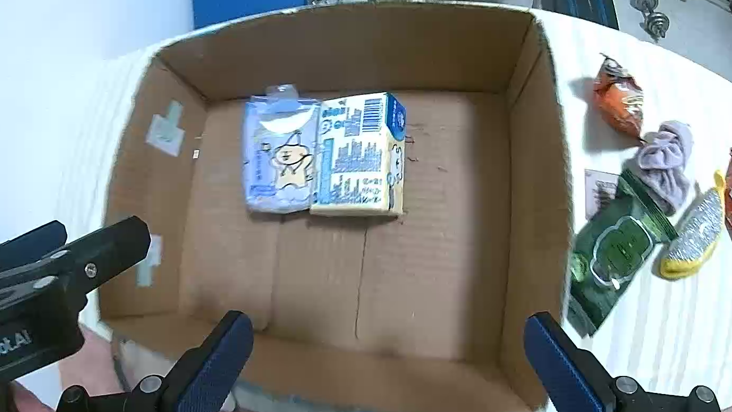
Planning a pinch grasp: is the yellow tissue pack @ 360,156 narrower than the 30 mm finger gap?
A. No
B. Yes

A

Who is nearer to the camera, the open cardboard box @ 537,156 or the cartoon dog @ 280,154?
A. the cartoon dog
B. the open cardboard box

B

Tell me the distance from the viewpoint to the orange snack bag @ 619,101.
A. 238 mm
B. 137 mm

A

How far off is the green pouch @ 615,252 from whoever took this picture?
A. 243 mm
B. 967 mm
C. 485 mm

A

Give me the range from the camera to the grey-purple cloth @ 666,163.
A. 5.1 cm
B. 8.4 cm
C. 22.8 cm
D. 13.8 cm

C

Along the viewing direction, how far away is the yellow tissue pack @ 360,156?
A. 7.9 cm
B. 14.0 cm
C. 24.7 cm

C

